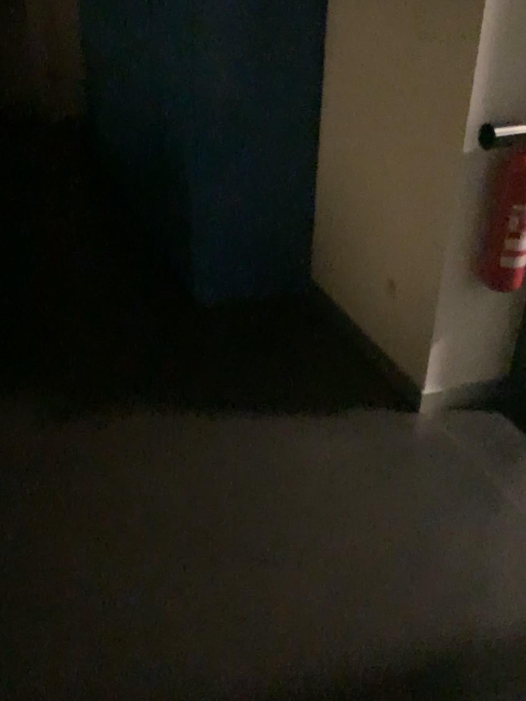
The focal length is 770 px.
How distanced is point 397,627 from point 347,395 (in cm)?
95

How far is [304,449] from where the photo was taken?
2332mm

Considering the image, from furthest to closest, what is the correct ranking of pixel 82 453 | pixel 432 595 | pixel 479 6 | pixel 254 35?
pixel 254 35, pixel 82 453, pixel 479 6, pixel 432 595

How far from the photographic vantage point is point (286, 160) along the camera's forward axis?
2970mm

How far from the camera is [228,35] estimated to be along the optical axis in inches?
104

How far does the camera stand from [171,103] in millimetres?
2970

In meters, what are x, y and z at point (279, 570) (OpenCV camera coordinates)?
(0.04, 0.55, 1.89)

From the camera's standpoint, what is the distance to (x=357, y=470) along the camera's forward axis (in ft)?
7.36

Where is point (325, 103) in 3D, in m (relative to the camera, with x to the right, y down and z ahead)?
(0.23, -0.91, 2.84)

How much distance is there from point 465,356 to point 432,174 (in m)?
0.61

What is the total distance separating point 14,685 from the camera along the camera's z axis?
5.22 ft

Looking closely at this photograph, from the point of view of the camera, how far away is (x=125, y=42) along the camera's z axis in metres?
3.36

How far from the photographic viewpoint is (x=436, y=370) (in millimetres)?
2503

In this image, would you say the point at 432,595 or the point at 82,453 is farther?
the point at 82,453

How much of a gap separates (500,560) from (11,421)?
1.51m

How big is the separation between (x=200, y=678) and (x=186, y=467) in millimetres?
729

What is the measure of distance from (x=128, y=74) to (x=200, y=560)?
2316mm

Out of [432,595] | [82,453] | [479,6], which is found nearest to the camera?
[432,595]

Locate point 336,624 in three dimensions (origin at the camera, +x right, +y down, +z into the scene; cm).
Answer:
(17, 63, 175)

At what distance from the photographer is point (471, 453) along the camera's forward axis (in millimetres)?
2319

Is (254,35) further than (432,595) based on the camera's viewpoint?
Yes

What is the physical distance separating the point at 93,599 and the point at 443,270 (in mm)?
1364
